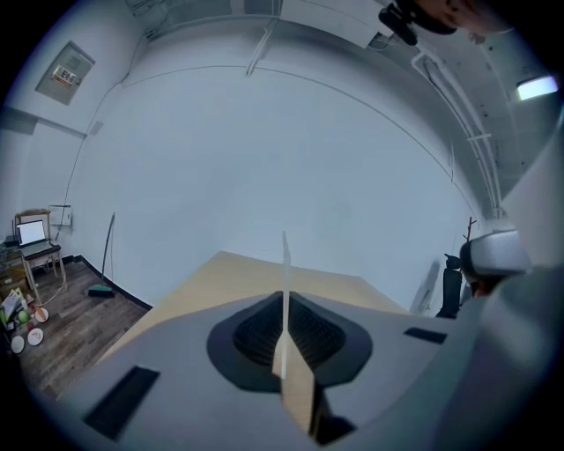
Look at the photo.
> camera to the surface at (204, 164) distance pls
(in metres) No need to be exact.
0.70 m.
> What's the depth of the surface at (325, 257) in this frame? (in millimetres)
839 mm.
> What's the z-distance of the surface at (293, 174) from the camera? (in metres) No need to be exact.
0.76 m.
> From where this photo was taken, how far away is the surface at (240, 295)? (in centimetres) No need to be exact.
42 cm.
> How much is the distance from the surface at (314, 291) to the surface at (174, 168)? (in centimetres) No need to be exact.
107 cm.
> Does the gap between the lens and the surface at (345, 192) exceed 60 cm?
Yes.
